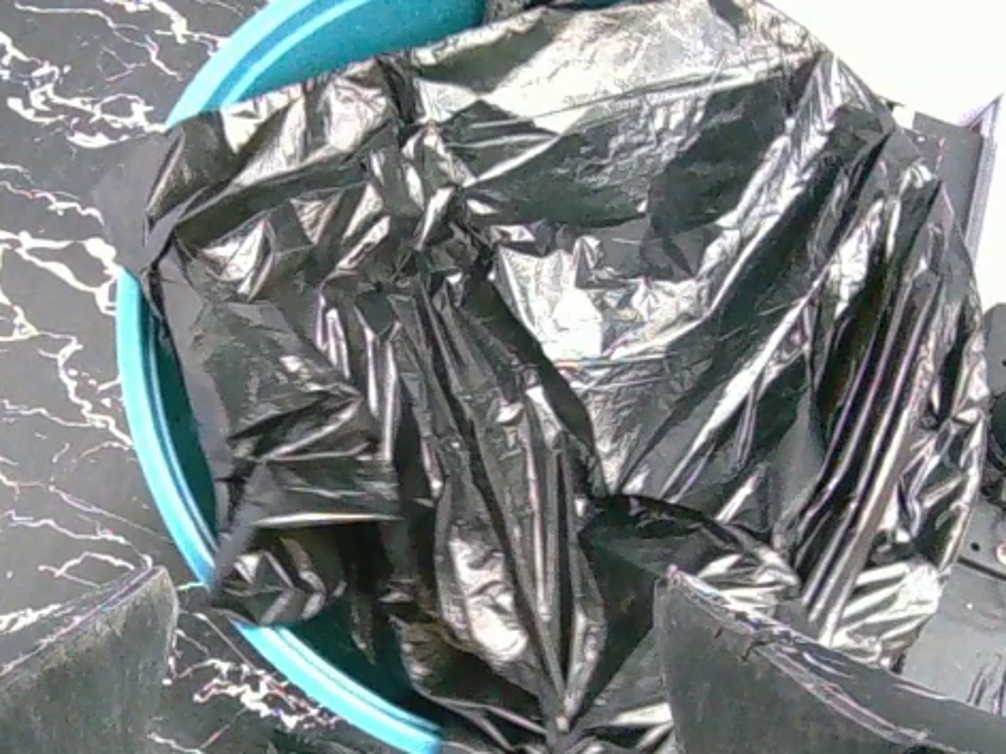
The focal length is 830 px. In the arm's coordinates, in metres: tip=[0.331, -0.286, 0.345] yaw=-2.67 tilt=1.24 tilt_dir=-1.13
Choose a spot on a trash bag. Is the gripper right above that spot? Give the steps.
Trash bag: at (550, 305)
Where the gripper would land: (367, 740)
Error right in the picture ≈ 0.039 m
Error up in the picture ≈ 0.086 m
Picture right, in the arm's axes = (cos(yaw), sin(yaw)) = (cos(-2.67), sin(-2.67)) = (-0.891, -0.454)
Picture up, in the arm's axes = (-sin(yaw), cos(yaw)) = (0.454, -0.891)
Move = error right × picture right + error up × picture up = 0.039 × (-0.891, -0.454) + 0.086 × (0.454, -0.891) = (0.004, -0.094) m
Target = tip + move = (0.331, -0.286) + (0.004, -0.094) = (0.335, -0.380) m
Length of the move = √(0.004² + (-0.094)²) = 0.094 m
Lined up (within 0.02 m)? 0.094 ≥ 0.02, so no
